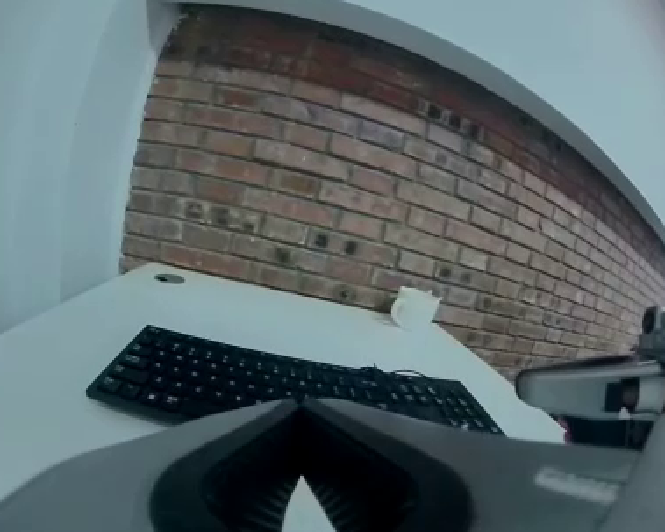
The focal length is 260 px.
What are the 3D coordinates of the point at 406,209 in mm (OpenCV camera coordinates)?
(190, -143, 674)

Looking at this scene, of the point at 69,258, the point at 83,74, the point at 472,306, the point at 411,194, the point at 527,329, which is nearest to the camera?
the point at 83,74

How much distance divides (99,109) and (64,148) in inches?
4.43

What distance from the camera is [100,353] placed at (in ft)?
0.713

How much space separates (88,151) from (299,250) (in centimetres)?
51.2

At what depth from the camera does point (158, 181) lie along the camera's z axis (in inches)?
21.10

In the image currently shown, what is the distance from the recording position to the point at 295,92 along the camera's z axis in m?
0.568

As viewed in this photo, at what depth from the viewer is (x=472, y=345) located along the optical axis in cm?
80.3

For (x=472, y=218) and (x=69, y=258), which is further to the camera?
(x=472, y=218)

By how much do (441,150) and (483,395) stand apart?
584 millimetres

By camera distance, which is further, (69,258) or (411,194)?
(411,194)

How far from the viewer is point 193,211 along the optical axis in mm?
567

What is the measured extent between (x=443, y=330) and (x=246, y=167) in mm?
646

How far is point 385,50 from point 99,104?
2.231 ft

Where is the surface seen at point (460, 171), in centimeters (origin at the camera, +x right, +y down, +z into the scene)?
(35.3, -25.6, 68.7)

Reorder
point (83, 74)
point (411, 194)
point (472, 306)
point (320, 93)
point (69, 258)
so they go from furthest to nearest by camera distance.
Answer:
point (472, 306)
point (411, 194)
point (320, 93)
point (69, 258)
point (83, 74)

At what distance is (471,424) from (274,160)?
60.9 cm

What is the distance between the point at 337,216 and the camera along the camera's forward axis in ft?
2.105

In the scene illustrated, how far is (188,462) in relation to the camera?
0.054 meters

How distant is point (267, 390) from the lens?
23.5 centimetres

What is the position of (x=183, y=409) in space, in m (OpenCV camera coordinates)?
(-0.118, 0.119, 0.177)

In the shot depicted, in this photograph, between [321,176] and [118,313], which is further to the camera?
[321,176]

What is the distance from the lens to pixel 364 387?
289 mm
